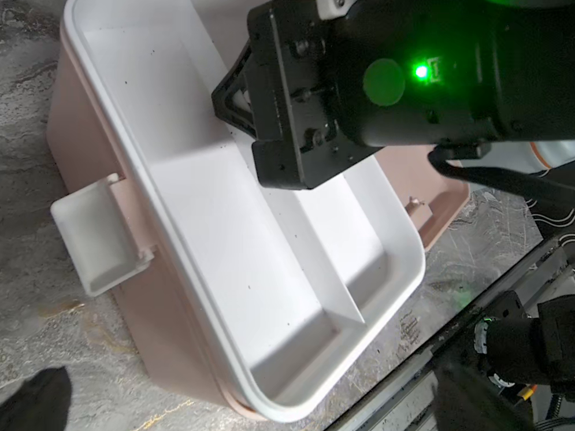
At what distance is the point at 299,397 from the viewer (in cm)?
19.8

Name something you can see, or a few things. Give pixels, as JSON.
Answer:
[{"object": "open pink kit", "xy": [173, 333]}]

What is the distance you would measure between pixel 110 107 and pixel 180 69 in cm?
6.1

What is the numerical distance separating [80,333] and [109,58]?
0.173 metres

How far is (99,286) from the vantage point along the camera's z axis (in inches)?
6.97

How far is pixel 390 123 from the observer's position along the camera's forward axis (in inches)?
5.67

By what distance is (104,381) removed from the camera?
0.263 metres

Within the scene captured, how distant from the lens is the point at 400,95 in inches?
5.35

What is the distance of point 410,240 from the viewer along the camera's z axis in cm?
27.1

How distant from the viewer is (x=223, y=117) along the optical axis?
0.208m

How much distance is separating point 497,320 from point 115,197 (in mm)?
468

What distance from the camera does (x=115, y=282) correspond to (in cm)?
17.8

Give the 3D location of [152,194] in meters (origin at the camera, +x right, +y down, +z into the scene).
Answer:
(-0.062, -0.010, 0.171)

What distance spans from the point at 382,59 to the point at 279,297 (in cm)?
14.0

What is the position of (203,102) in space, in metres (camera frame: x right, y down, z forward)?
(-0.050, -0.064, 0.222)

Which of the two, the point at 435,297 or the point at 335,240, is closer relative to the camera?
the point at 335,240

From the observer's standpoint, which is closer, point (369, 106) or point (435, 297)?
point (369, 106)

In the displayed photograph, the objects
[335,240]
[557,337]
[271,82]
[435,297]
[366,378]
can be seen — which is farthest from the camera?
[435,297]
